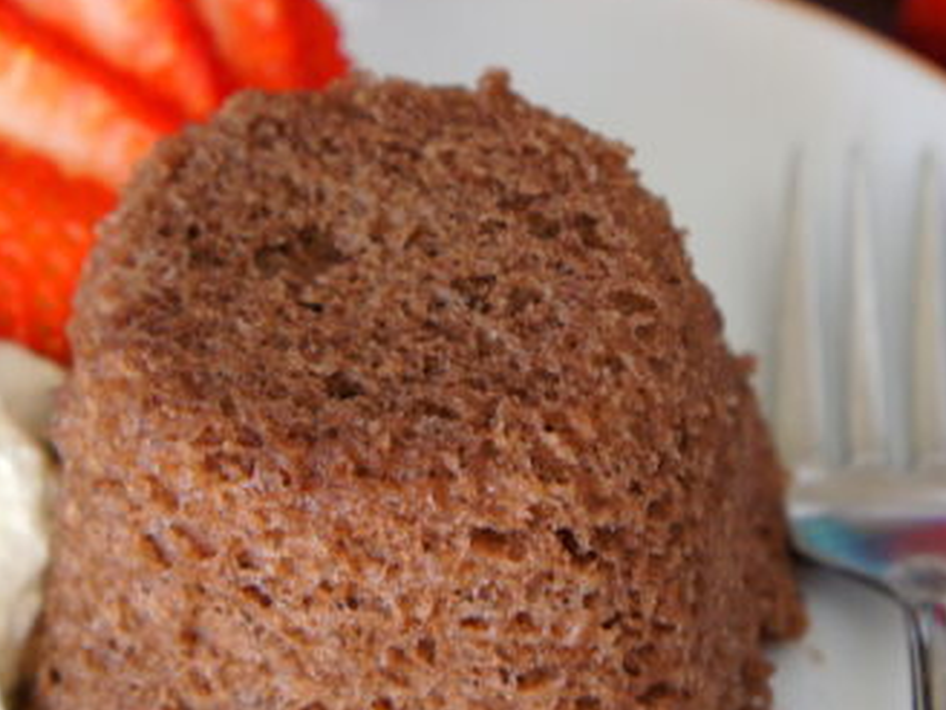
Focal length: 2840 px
the fork tine at 800,339 depth estimate - 25.7 cm
the point at 194,82 z distance from camera - 25.5 cm
the point at 840,584 observed depth - 24.5 cm
